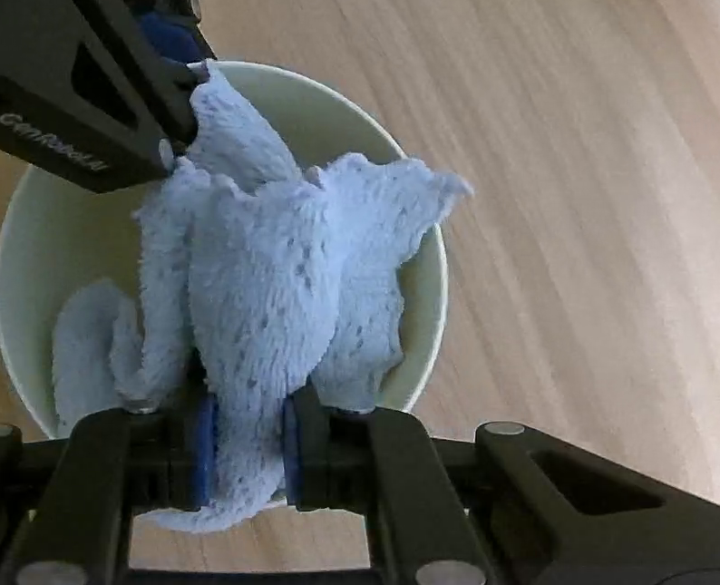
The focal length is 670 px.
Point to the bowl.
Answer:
(333, 100)

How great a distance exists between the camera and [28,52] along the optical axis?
7.7 cm

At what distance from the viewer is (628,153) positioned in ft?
0.876

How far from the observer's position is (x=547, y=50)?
0.268 meters

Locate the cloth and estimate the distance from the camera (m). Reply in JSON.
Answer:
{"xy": [268, 271], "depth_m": 0.112}

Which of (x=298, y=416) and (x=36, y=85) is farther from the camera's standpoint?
(x=298, y=416)

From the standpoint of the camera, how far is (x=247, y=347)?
0.111m

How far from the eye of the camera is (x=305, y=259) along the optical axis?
0.115m

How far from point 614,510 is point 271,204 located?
0.073 metres

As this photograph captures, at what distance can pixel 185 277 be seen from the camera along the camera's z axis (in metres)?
0.115

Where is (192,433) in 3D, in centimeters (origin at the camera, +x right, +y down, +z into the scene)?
(-2.4, 2.1, 9.8)

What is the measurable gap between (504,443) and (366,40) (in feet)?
0.664

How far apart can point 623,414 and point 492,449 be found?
0.184 m

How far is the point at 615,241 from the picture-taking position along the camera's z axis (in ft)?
0.851

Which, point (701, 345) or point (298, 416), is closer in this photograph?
point (298, 416)

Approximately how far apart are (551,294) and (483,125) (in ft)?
0.226

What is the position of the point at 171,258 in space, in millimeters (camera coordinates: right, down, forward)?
(-32, -6, 115)

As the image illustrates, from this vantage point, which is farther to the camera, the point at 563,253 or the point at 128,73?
the point at 563,253

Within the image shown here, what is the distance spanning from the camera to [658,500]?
0.244 feet
